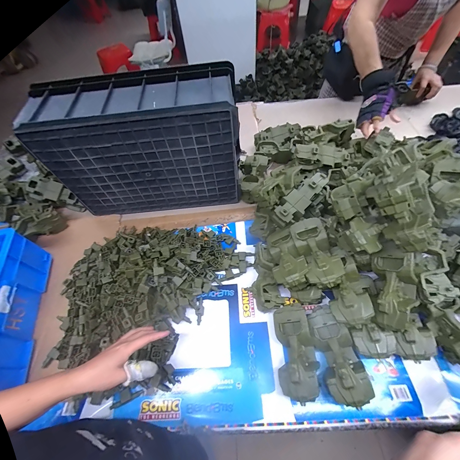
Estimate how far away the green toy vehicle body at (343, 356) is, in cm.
48.6
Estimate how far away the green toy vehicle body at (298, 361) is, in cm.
49.7
